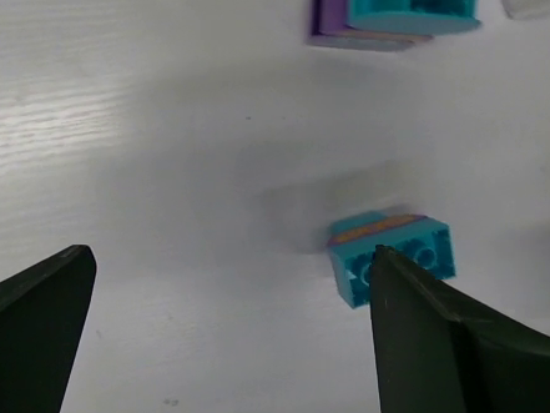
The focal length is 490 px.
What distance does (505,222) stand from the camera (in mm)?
363

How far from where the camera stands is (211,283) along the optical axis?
31.3 centimetres

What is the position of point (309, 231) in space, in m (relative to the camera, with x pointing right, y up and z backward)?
(0.022, -0.016, -0.324)

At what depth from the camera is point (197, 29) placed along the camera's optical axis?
0.931ft

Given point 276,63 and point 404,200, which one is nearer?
point 276,63

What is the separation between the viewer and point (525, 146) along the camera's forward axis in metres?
0.356

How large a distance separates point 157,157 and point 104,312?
0.102 meters

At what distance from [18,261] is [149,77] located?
0.438 ft

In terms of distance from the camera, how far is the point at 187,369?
31.9 centimetres

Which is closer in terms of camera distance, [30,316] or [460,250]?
[30,316]

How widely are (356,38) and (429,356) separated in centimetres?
21.1

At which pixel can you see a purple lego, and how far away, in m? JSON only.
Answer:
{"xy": [333, 10], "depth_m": 0.250}

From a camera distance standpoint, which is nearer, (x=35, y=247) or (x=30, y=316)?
(x=30, y=316)

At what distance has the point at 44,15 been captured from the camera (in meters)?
0.261

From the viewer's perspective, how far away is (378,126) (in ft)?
1.065

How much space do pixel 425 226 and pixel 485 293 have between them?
11.9 centimetres

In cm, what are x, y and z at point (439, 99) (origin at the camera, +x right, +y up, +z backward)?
(10.8, 7.1, -33.2)

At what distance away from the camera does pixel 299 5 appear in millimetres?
297
